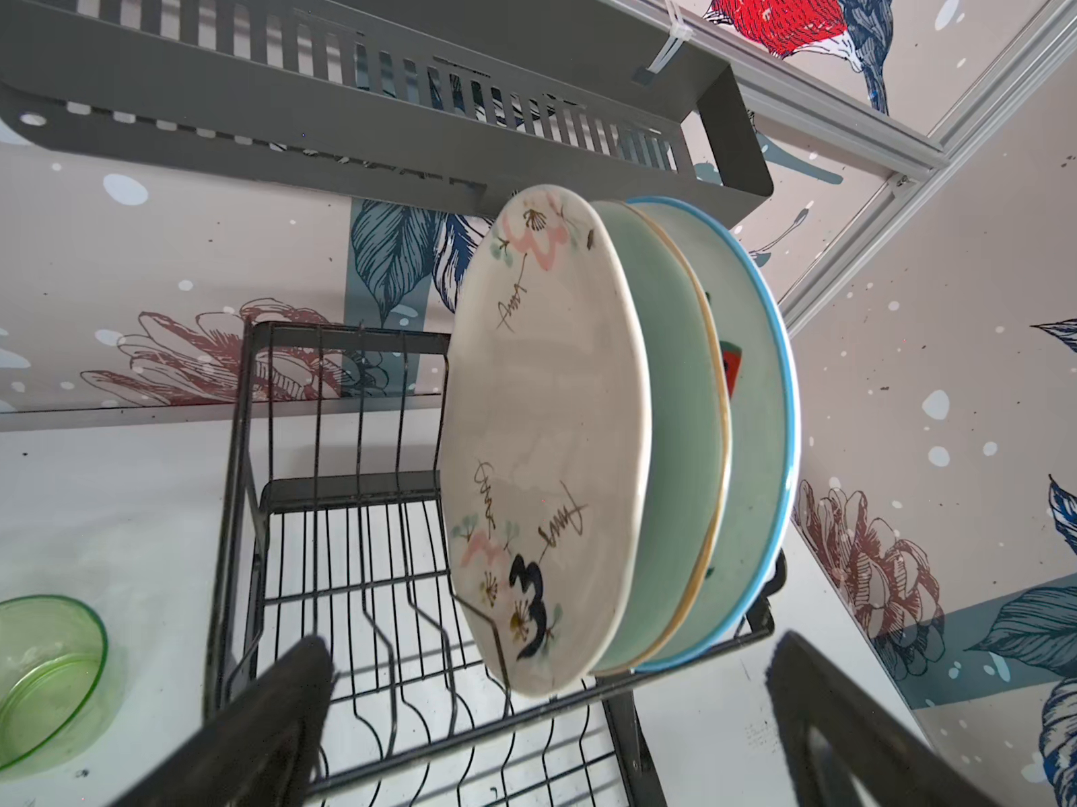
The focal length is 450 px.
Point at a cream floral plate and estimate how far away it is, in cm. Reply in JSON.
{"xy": [544, 449], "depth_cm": 19.5}
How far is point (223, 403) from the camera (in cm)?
49.3
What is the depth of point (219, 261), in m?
0.392
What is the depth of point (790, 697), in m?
0.087
